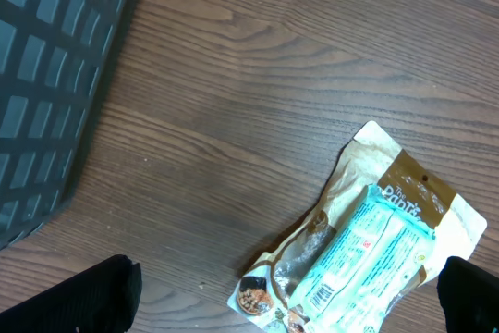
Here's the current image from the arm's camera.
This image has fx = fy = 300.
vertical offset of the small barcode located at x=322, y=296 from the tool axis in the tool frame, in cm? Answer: Down by 14 cm.
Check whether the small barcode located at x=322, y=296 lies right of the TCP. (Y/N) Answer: Y.
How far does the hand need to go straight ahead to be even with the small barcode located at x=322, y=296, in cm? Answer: 11 cm.
